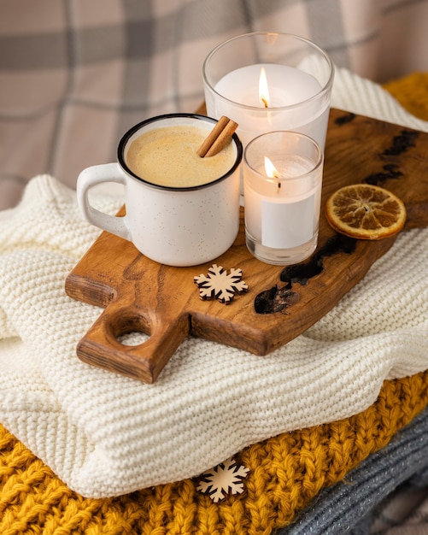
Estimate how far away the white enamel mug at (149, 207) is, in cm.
73.4
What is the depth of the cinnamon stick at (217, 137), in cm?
73.3
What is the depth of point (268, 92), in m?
0.833
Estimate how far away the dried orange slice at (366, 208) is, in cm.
82.5
